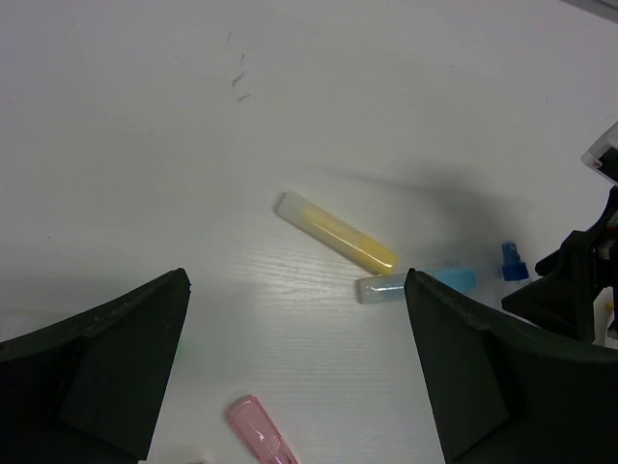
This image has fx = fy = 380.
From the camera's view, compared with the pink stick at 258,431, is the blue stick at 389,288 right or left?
right
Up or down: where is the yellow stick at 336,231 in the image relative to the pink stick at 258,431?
up
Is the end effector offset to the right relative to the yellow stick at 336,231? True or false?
false
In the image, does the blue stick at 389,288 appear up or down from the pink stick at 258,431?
up
